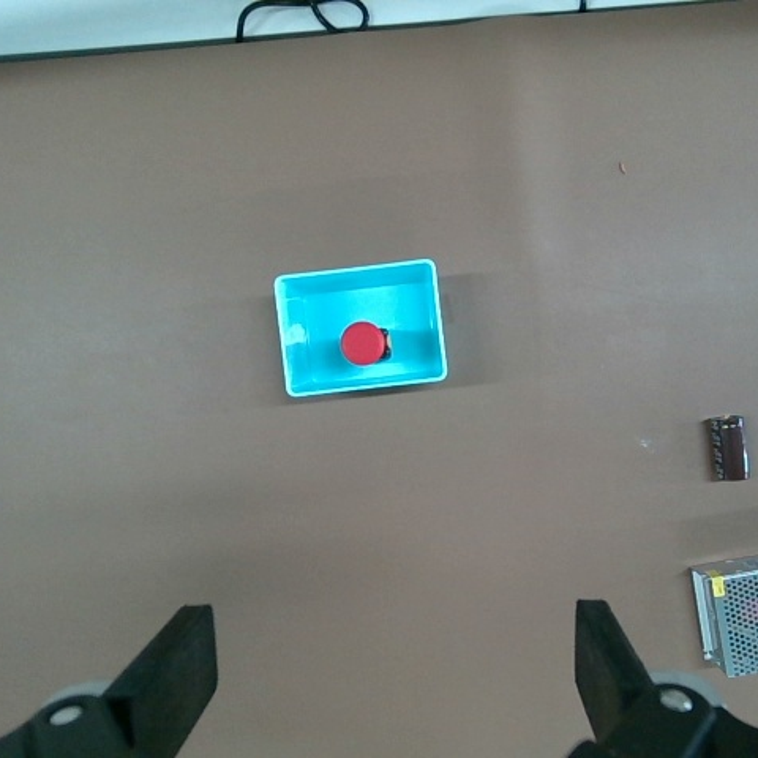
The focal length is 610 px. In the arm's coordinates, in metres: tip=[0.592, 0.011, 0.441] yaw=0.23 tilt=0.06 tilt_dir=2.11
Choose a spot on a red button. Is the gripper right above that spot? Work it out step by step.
Red button: pixel (363, 340)
Going straight down, the gripper lands at: (437, 434)
Error right in the picture ≈ -0.062 m
Error up in the picture ≈ 0.092 m
Picture right, in the arm's axes = (cos(yaw), sin(yaw)) = (cos(0.23), sin(0.23)) = (0.974, 0.228)
Picture up, in the arm's axes = (-sin(yaw), cos(yaw)) = (-0.228, 0.974)
Move = error right × picture right + error up × picture up = -0.062 × (0.974, 0.228) + 0.092 × (-0.228, 0.974) = (-0.081, 0.075) m
New position = tip + move = (0.592, 0.011) + (-0.081, 0.075) = (0.511, 0.086) m
Distance to move = √((-0.081)² + 0.075²) = 0.110 m
Lined up (within 0.02 m)? 0.110 ≥ 0.02, so no
